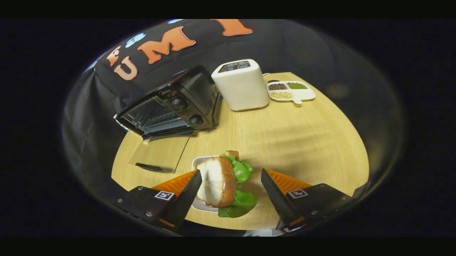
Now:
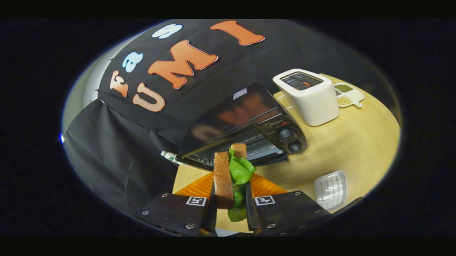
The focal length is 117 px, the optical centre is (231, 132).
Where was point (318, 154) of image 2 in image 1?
[224, 135]
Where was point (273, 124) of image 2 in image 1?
[164, 93]
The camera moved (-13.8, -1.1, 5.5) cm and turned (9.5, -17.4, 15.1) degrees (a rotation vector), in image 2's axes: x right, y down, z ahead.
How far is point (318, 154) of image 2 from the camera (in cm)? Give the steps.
In image 1: (224, 135)
Lens distortion: too large to triangulate
Depth ≈ 22.0 cm
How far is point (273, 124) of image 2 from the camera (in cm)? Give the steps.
In image 1: (164, 93)
Lens distortion: too large to triangulate
Depth ≈ 16.7 cm
